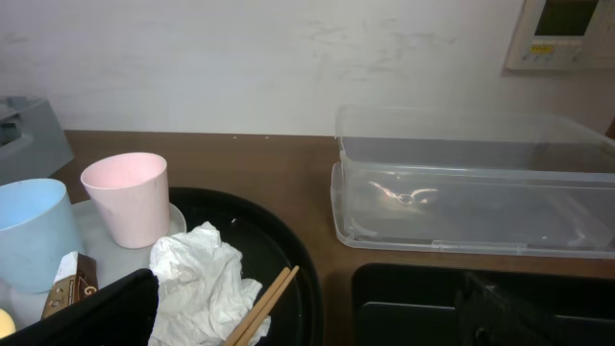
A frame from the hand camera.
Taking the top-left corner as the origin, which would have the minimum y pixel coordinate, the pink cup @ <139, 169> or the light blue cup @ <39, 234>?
The pink cup.
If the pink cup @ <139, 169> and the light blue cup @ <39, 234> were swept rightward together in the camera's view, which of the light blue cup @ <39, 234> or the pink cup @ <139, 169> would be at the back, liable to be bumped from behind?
The light blue cup.
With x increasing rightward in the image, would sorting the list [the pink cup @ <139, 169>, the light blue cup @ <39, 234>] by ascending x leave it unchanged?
No.
